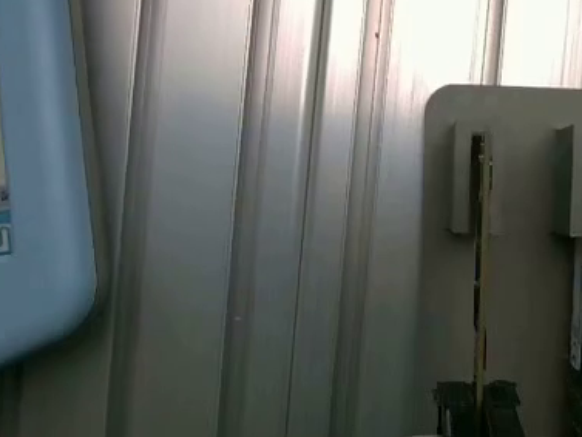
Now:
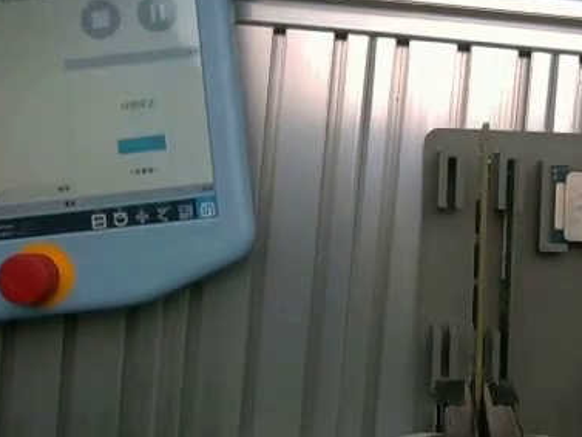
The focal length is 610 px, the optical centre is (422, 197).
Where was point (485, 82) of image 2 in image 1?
[536, 4]
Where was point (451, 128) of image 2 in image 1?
[475, 85]
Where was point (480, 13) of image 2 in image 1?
out of view
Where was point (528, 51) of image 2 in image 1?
out of view
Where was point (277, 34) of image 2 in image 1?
out of view
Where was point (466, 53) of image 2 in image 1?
out of view
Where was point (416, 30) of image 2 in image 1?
out of view
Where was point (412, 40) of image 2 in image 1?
out of view
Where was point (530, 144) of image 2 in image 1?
out of view
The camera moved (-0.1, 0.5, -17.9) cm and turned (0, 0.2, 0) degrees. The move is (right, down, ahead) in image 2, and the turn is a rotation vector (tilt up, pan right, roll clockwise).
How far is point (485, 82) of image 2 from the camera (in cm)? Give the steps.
Same point in image 1: (536, 4)
Lens distortion: small
With the camera's turn undone = (536, 4) rotated by (0, -0.2, 0) degrees = (534, 4)
Parallax in y = 4 - 82 = -78 px
Pixels from centre = 4 - 197 = -193 px
Depth = (focal length × move down - pixels from centre × move ahead) / parallax = (610 × 0.5 - (-193) × (-17.9)) / (-78) = (305 - 3454.7) / (-78) = -3149.7 / (-78) = 40.4 cm
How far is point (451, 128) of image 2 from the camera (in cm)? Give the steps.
Same point in image 1: (475, 85)
Lens distortion: small
With the camera's turn undone = (475, 85) rotated by (0, -0.2, 0) degrees = (473, 85)
Parallax in y = 85 - 128 = -43 px
Pixels from centre = 85 - 197 = -112 px
Depth = (focal length × move down - pixels from centre × move ahead) / parallax = (610 × 0.5 - (-112) × (-17.9)) / (-43) = (305 - 2004.8) / (-43) = -1699.8 / (-43) = 39.5 cm
